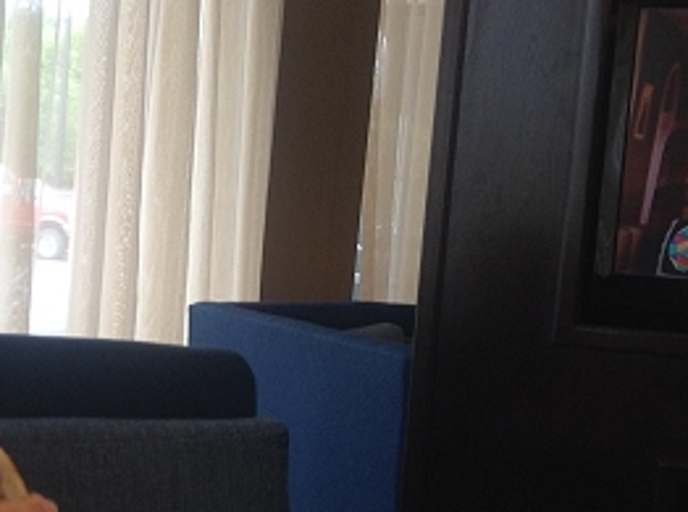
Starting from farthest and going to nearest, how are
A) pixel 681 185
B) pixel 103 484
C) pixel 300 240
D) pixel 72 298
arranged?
pixel 300 240 > pixel 72 298 > pixel 681 185 > pixel 103 484

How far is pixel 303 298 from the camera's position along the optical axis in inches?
185

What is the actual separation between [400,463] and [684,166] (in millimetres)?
742

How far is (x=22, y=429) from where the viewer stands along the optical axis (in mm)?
1594

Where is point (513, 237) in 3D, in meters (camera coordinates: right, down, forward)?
(0.30, -0.03, 2.55)

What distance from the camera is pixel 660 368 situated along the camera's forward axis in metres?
2.44

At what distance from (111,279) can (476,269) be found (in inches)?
58.3

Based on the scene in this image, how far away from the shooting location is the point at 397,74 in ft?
16.2

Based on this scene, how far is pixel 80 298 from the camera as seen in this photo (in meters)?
3.62

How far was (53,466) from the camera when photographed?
1.60 metres

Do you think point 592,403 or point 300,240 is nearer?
point 592,403

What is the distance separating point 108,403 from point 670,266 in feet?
3.54

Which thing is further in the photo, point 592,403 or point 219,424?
point 592,403

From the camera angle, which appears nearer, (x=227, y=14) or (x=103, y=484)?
(x=103, y=484)

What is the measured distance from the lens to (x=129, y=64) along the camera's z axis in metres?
3.76

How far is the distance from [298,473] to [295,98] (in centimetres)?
194

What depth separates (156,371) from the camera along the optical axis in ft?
6.30

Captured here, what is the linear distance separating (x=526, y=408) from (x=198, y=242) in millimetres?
1856

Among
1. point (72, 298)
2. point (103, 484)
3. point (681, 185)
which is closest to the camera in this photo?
point (103, 484)

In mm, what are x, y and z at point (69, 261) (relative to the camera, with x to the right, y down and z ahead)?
(-720, 13, 3622)

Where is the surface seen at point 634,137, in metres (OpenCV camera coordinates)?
(0.50, -0.20, 2.48)

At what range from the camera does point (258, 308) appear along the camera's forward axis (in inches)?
138

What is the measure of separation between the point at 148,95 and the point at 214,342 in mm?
941
